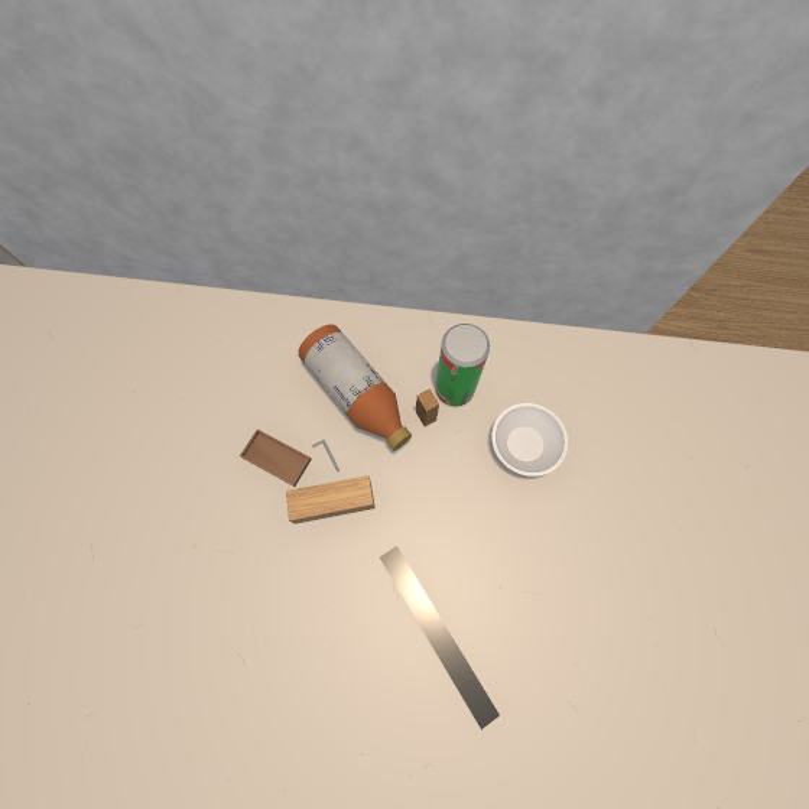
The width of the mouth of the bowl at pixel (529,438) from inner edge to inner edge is 8.5 cm.
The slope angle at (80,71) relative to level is 90 degrees.
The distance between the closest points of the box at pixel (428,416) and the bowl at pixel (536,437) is 7.1 cm.
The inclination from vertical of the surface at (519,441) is 90 degrees.
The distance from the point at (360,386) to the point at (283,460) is 14.0 cm.
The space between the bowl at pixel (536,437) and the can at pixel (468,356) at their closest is 4.3 cm.
